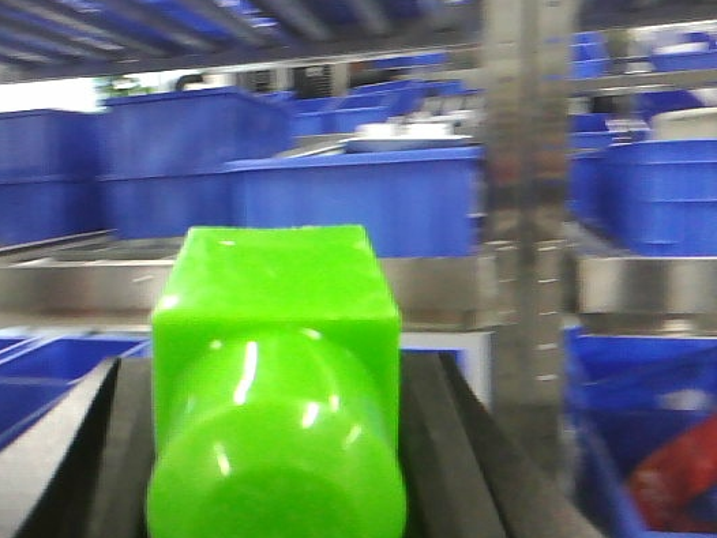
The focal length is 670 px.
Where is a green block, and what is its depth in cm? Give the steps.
Pixel: (274, 347)
Opposite edges: (153, 394), (400, 394)
Span in pixels = 400 - 153 = 247 px
Actual span ≈ 3.3 cm
Distance from the camera = focal length · actual span / span in pixels = 670 · 3.3 / 247 = 9.0 cm
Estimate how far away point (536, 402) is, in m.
0.863
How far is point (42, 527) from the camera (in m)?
0.079
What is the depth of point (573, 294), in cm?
86.0
